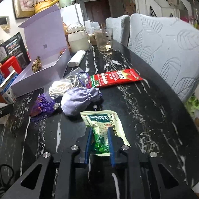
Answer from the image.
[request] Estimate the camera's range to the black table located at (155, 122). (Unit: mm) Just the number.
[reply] 138
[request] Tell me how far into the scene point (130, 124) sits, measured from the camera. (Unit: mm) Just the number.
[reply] 144
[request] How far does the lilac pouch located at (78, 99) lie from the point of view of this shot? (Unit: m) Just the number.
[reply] 0.158
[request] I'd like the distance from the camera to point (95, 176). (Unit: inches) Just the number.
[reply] 3.8
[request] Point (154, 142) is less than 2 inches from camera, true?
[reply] no
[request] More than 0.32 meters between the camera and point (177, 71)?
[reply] no
